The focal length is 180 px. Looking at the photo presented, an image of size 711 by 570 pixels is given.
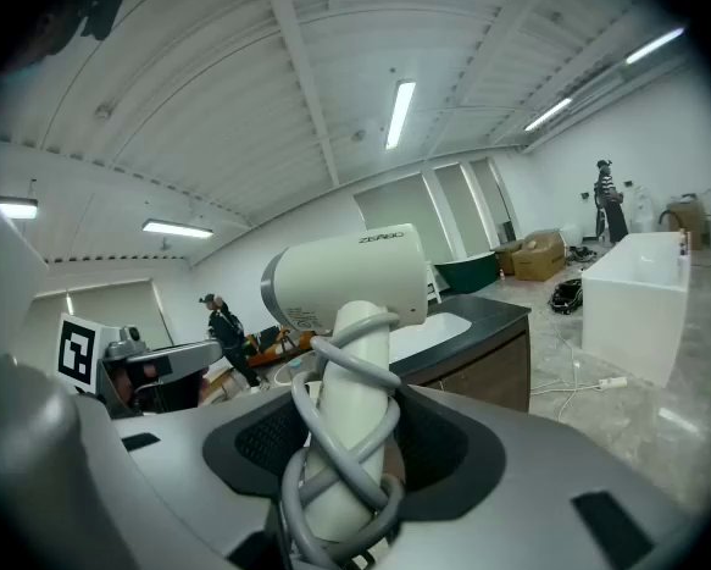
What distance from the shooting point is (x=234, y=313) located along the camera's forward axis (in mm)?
3551

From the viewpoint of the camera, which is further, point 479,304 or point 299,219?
point 299,219

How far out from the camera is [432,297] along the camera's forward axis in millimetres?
3114

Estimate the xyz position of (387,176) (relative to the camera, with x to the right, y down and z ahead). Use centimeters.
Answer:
(63.6, -220.3, 343.2)

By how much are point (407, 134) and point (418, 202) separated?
132.7 cm

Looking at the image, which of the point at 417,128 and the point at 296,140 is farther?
the point at 417,128

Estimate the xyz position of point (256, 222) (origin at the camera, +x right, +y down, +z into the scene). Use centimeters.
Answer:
(-193.0, -123.7, 329.1)

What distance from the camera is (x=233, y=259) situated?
3464mm

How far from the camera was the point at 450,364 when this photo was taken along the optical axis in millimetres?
508

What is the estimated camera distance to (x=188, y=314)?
3056 millimetres

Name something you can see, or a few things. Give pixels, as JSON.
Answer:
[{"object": "hair dryer", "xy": [346, 283]}, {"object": "grey cord", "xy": [333, 515]}]

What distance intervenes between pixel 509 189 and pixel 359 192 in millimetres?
3473

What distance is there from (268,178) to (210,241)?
2.08m

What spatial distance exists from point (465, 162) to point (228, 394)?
6.45 metres

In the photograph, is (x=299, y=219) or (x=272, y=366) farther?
(x=299, y=219)

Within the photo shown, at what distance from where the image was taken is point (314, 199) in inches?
134.47

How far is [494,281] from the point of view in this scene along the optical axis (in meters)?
2.97

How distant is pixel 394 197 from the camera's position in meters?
3.50
